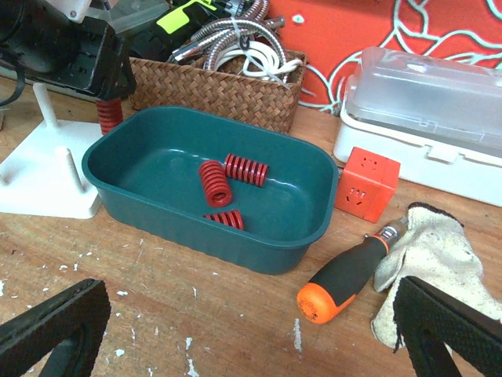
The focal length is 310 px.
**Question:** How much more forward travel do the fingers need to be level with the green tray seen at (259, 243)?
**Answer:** About 12.6cm

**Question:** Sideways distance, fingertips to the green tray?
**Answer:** Right by 0.5cm

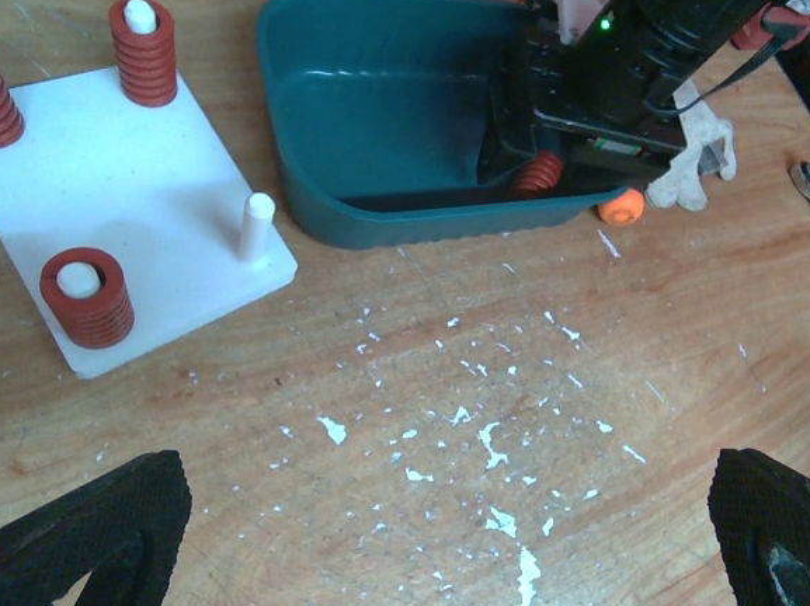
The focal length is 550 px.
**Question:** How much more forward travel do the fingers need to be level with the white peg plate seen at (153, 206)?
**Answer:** About 21.1cm

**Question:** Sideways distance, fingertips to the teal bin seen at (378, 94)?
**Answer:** Left by 5.2cm

